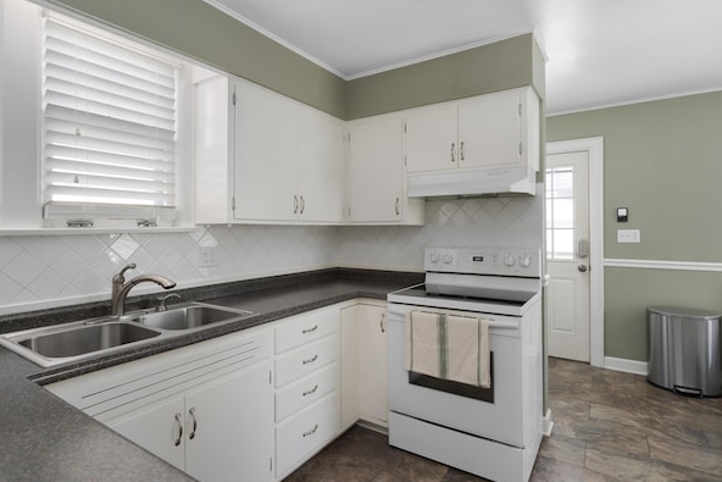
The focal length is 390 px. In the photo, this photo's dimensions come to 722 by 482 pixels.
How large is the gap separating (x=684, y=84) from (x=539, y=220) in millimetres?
1995

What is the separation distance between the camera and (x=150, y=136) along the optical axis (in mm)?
2017

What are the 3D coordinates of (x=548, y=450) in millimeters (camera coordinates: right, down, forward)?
(1117, 1252, 2383)

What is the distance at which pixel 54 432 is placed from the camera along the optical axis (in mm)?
764

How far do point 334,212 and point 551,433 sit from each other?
2.07 meters

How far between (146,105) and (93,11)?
0.49 m

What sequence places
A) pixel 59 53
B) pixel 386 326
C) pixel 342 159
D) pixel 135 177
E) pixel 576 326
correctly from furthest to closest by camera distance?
pixel 576 326 → pixel 342 159 → pixel 386 326 → pixel 135 177 → pixel 59 53

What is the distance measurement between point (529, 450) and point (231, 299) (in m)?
1.81

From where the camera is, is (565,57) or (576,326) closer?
(565,57)

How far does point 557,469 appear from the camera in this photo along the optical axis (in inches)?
86.6

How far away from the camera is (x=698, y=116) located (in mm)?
3332

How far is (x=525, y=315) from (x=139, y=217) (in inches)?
79.2

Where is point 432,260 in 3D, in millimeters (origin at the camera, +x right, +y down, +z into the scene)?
(480, 130, 2656)

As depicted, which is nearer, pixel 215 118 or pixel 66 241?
pixel 66 241

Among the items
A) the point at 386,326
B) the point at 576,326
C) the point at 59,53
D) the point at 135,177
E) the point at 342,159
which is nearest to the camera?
the point at 59,53

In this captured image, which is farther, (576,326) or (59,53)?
(576,326)

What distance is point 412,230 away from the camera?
3.03m

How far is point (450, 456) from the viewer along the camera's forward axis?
7.13 feet

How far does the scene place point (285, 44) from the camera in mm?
2486

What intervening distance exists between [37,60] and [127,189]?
621mm

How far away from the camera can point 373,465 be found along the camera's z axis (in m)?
2.20

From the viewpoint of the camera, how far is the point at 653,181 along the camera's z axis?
350cm

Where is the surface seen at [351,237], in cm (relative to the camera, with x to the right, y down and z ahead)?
(-8, -3, 334)
